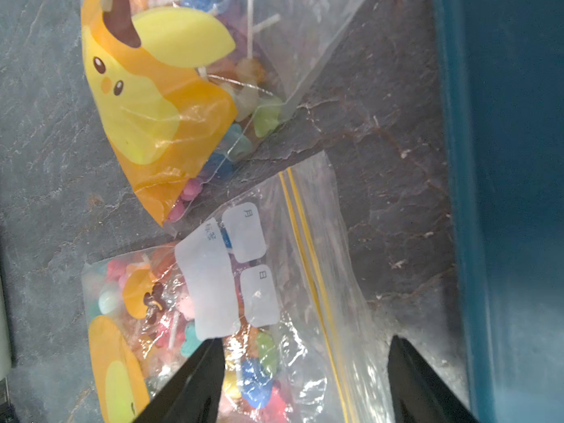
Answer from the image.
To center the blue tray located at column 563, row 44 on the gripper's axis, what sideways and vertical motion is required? right by 9.3 cm; up by 9.1 cm
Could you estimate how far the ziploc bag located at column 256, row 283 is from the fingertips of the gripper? approximately 5.7 cm
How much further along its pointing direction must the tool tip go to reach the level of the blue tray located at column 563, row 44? approximately 4.8 cm
